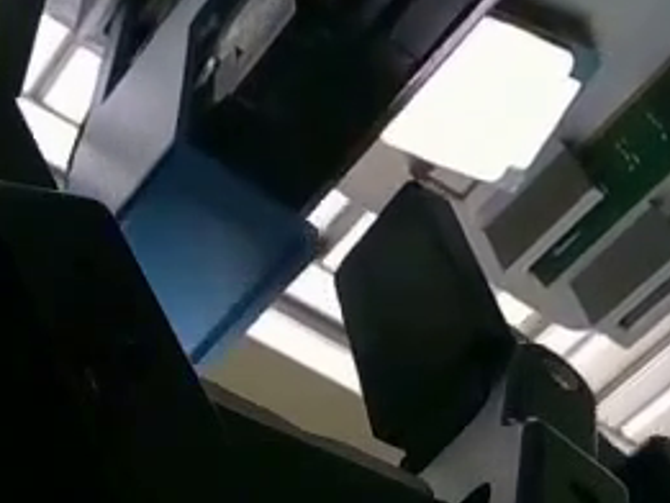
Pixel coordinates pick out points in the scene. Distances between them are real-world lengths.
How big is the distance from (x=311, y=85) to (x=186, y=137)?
1.6 centimetres

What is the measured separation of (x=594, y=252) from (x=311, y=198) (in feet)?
0.687

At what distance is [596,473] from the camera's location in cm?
10.5

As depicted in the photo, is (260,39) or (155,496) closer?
(155,496)

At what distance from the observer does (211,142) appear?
0.117 m

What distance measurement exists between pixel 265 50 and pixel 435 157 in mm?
175

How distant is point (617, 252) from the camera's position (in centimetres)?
31.5

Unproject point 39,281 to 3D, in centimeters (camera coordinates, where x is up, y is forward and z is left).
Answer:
(-0.2, 8.1, 2.4)

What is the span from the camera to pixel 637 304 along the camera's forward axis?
0.311 metres

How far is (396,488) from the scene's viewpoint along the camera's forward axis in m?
0.097

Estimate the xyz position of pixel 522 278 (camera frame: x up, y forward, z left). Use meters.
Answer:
(-0.007, 0.306, -0.053)

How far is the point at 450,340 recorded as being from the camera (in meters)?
0.133

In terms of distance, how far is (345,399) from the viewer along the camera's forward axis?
0.368 m

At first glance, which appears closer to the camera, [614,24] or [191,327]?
[191,327]

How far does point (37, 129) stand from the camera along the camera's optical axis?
0.952 feet

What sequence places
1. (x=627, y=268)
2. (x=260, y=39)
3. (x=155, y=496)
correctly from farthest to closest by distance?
1. (x=627, y=268)
2. (x=260, y=39)
3. (x=155, y=496)

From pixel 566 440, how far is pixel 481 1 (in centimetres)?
4.6

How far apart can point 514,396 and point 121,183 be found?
5.3cm

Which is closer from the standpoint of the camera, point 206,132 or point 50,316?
point 50,316

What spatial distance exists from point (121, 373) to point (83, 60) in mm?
218

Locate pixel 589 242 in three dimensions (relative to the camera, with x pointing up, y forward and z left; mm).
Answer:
(3, 289, -67)

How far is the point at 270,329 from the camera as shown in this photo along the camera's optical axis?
1.136 ft

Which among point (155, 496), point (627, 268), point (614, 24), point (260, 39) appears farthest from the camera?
point (627, 268)
